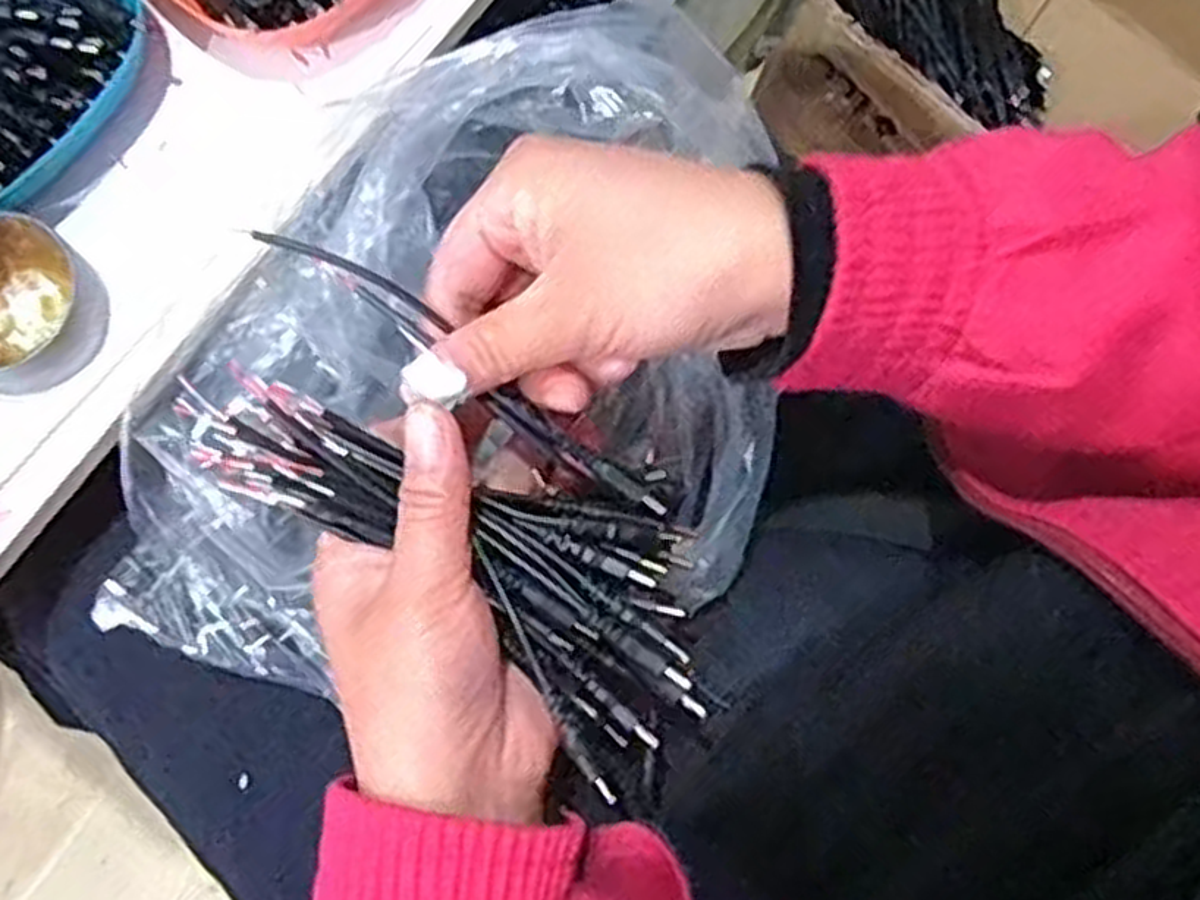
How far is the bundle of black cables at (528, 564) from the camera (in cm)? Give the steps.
Opposite edges: (176, 397), (656, 802)
Actual size ≈ 19.4 cm
Size in pixels = √((656 − 176)² + (802 − 397)²) = 628 px
Focal length ≈ 1060 px
Distance from the camera = focal length × actual size / size in pixels = 1060 × 19.4 / 628 = 32.7 cm
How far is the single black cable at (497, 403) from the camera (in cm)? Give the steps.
Opposite edges: (285, 236), (662, 514)
Actual size ≈ 14.5 cm
Size in pixels = √((662 − 285)² + (514 − 236)²) = 468 px
Distance from the camera = focal length × actual size / size in pixels = 1060 × 14.5 / 468 = 32.8 cm
